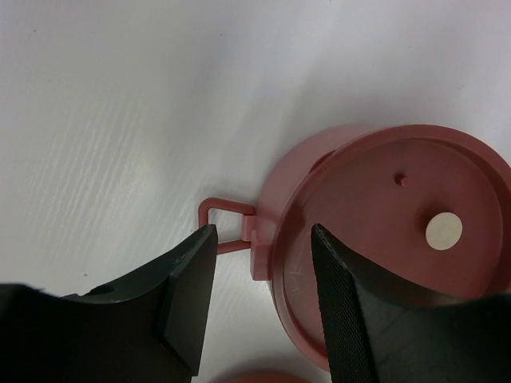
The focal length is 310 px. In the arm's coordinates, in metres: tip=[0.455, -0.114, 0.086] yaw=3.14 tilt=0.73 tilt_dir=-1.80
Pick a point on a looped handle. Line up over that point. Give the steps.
Looped handle: at (247, 211)
Spot straight below the gripper: (244, 205)
Error right in the picture ≈ 0.002 m
Error up in the picture ≈ -0.004 m
Picture right, in the arm's axes = (cos(yaw), sin(yaw)) = (cos(3.14), sin(3.14)) = (-1.000, 0.002)
Picture up, in the arm's axes = (-sin(yaw), cos(yaw)) = (-0.002, -1.000)
Move = error right * picture right + error up * picture up = 0.002 * (-1.000, 0.002) + (-0.004) * (-0.002, -1.000) = (-0.002, 0.004) m
New position = tip + move = (0.455, -0.114) + (-0.002, 0.004) = (0.453, -0.110) m
Distance to move = sqrt((-0.002)^2 + 0.004^2) = 0.004 m
Already lined up (within 0.02 m)? 0.004 < 0.02, so yes
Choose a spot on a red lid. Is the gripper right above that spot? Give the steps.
Red lid: at (377, 193)
Spot straight below the gripper: (244, 205)
Error right in the picture ≈ 0.061 m
Error up in the picture ≈ 0.016 m
Picture right, in the arm's axes = (cos(yaw), sin(yaw)) = (cos(3.14), sin(3.14)) = (-1.000, 0.002)
Picture up, in the arm's axes = (-sin(yaw), cos(yaw)) = (-0.002, -1.000)
Move = error right * picture right + error up * picture up = 0.061 * (-1.000, 0.002) + 0.016 * (-0.002, -1.000) = (-0.061, -0.016) m
New position = tip + move = (0.455, -0.114) + (-0.061, -0.016) = (0.394, -0.130) m
Distance to move = sqrt((-0.061)^2 + (-0.016)^2) = 0.063 m
Lined up (within 0.02 m)? 0.063 >= 0.02, so no
